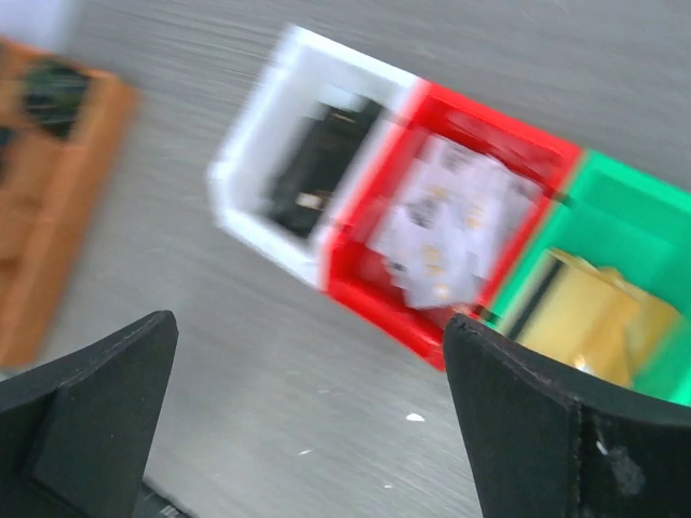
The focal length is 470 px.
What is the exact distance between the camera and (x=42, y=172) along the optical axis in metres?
0.525

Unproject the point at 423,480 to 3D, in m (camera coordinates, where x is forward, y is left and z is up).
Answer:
(0.385, -0.064, -0.182)

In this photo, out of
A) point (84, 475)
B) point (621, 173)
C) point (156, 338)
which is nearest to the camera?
point (84, 475)

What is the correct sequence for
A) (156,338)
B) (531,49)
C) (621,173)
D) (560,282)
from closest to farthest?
(156,338)
(621,173)
(560,282)
(531,49)

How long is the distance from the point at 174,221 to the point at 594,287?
39.2 cm

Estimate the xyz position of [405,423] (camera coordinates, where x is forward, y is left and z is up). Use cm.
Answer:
(39.4, -5.0, -13.8)

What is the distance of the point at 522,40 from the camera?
40.0cm

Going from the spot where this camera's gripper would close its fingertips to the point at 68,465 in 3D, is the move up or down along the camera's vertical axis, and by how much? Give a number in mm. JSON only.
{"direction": "down", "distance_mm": 18}

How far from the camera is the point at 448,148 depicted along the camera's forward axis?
0.388 meters

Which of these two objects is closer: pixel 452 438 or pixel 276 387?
pixel 452 438

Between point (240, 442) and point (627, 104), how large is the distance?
437 mm

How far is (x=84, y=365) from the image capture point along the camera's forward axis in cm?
9.3

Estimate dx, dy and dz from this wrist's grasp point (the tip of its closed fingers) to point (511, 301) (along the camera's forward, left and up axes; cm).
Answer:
(15.6, -11.8, -0.7)

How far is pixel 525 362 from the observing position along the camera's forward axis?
10.1 centimetres

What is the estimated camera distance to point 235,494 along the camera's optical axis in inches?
17.00

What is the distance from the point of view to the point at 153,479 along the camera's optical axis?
1.509 ft

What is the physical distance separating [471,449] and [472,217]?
273 millimetres

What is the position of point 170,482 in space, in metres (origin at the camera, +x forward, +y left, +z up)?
(0.454, 0.177, -0.226)

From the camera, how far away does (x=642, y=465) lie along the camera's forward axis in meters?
0.061

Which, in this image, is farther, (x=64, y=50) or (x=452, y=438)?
(x=64, y=50)

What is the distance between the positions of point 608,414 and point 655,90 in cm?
38.7

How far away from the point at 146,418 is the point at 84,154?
0.455m

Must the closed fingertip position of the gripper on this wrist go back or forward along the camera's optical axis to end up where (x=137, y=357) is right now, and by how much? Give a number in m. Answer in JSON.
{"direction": "back", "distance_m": 0.035}

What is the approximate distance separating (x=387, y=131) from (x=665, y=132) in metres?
0.209

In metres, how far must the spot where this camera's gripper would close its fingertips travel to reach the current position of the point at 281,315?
0.295

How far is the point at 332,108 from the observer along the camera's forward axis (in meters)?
0.421
